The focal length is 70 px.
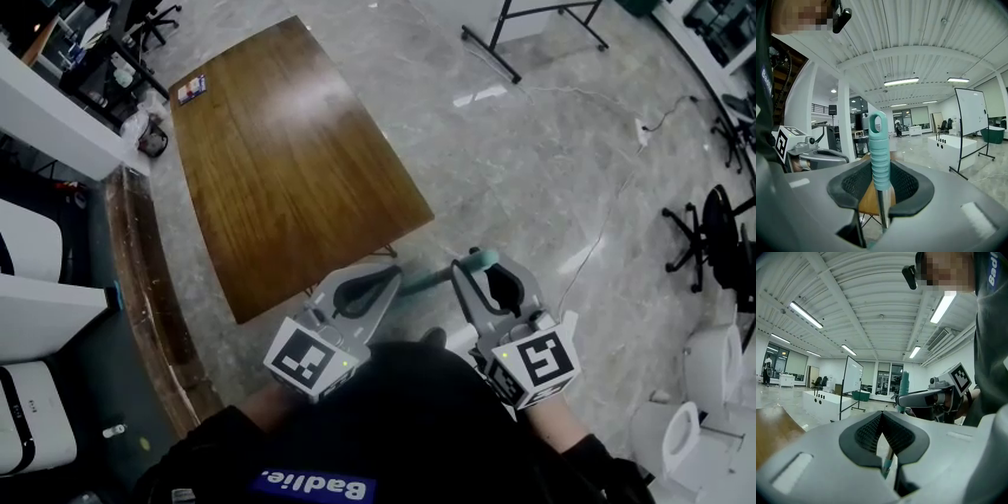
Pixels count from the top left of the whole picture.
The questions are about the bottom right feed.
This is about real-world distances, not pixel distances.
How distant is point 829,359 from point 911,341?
18.434 ft

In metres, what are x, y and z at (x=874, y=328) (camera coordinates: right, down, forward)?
(-0.235, -1.643, 2.170)

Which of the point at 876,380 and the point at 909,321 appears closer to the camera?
the point at 909,321

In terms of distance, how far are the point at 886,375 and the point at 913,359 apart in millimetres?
1956

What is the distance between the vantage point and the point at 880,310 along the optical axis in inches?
55.72

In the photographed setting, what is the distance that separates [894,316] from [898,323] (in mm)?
259

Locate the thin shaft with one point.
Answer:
(887, 461)

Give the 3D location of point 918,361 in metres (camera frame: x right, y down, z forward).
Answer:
(2.312, -1.029, 4.336)

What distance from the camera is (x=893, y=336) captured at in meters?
2.527

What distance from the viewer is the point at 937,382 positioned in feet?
0.563

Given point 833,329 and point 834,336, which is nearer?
point 833,329

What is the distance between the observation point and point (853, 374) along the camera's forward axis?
6.617 feet

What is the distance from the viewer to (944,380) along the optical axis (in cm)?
15.5

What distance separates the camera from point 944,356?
2565mm

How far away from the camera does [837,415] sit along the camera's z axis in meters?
1.527

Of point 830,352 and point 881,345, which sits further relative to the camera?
point 830,352

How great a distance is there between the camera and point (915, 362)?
4509 mm

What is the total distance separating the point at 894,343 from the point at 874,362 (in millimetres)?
2163
